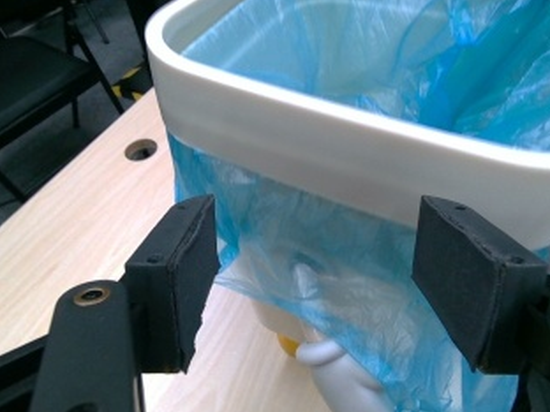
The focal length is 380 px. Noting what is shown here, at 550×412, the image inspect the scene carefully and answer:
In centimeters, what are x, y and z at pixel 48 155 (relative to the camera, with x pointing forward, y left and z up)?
(151.1, 88.4, 19.6)

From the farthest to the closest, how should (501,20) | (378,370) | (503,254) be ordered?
(501,20), (378,370), (503,254)

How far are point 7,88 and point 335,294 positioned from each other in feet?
4.076

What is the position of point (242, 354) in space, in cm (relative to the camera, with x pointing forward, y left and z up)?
(38.2, 3.2, -14.9)

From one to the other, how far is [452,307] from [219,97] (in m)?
0.093

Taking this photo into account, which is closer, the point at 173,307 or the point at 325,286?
the point at 173,307

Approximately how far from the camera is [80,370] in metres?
0.054

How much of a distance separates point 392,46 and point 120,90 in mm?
1805

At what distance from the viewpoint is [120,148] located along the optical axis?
59.2 cm

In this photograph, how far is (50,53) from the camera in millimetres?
1181

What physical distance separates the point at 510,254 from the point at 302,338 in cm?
25.2

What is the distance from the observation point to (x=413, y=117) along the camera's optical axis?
24.6cm

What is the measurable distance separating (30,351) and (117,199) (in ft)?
1.607

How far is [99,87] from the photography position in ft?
5.868

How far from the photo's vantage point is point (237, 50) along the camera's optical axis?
20.8 centimetres

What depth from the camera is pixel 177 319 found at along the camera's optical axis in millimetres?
76

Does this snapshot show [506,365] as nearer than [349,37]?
Yes

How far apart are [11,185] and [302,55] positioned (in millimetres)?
1147

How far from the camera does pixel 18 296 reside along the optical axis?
44.0 centimetres

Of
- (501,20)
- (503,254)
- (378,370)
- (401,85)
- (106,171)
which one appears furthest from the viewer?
(106,171)

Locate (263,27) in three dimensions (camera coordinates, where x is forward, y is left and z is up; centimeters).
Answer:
(22.5, 0.7, 10.5)

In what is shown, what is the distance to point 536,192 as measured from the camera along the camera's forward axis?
0.092 m
